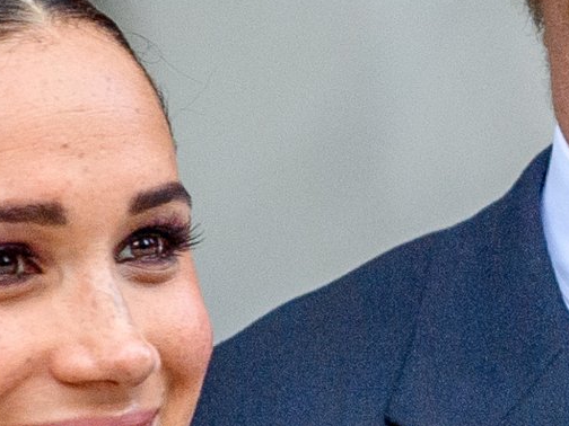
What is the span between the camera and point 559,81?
18.9ft

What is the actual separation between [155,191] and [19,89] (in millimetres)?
190

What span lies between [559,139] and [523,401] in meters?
0.61

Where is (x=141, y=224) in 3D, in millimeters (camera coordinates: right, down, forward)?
(-137, 11, 4576)

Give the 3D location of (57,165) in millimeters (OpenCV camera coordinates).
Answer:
(-210, -44, 4400)

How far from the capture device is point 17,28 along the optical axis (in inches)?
180

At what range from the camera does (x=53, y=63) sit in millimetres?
4524

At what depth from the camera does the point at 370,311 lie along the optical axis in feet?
18.4

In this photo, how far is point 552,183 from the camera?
5.69 metres

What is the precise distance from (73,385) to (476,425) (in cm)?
89

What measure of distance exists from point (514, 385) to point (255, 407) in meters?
0.35

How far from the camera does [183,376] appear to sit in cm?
469

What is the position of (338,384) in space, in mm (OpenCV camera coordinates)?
(61, 196, 5413)

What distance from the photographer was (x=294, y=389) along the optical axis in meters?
5.43

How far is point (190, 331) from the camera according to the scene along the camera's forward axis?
466 cm

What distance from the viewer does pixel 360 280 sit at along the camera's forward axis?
5.74 metres
